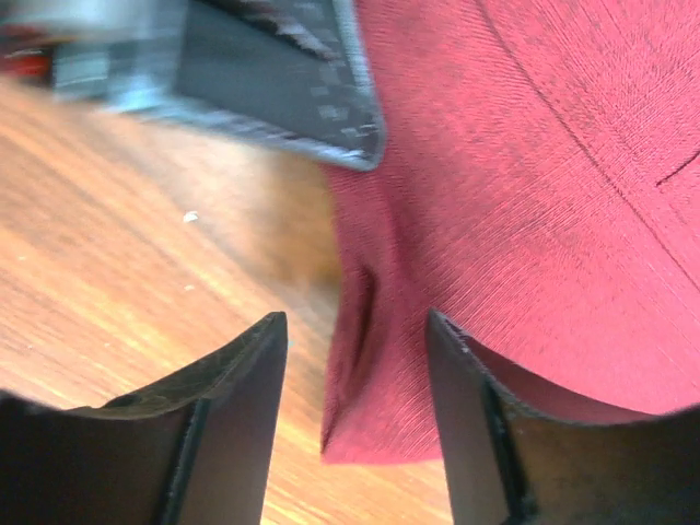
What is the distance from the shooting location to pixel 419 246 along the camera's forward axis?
156 millimetres

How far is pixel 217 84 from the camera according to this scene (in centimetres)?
7.8

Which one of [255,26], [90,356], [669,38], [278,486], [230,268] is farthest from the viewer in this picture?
[278,486]

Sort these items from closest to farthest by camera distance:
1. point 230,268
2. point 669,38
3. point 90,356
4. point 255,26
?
point 255,26, point 669,38, point 230,268, point 90,356

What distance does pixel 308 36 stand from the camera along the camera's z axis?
95mm

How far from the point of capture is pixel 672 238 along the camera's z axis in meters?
0.154

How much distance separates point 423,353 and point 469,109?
9.3 centimetres

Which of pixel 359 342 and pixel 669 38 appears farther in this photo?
pixel 359 342

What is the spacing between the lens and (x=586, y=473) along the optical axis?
5.1 centimetres

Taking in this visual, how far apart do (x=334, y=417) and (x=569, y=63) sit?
152 mm

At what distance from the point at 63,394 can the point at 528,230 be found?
218 mm

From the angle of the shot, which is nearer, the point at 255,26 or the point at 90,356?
the point at 255,26

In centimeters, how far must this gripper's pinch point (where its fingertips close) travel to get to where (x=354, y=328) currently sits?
2.0

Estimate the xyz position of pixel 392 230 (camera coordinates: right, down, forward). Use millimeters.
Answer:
(12, -14, 152)

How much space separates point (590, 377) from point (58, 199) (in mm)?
225

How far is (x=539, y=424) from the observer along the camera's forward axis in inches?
2.25

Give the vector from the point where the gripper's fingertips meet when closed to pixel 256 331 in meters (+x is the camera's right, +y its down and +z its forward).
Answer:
(-0.028, 0.000, -0.028)

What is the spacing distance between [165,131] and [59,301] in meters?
0.090

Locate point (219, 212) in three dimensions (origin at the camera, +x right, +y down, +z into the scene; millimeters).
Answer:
(-50, -20, 154)

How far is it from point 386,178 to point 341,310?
0.056 m

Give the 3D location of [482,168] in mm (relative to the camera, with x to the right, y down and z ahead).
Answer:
(41, -34, 144)

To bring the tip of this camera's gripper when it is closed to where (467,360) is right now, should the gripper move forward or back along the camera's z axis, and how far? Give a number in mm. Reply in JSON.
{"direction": "back", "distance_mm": 51}

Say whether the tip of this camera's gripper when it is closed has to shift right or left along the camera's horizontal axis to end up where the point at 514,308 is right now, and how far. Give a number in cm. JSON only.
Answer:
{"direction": "right", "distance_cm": 6.3}

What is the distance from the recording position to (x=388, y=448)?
0.621ft

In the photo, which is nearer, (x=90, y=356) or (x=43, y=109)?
(x=43, y=109)

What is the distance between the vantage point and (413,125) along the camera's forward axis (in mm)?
137

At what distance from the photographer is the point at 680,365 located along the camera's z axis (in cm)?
18.3
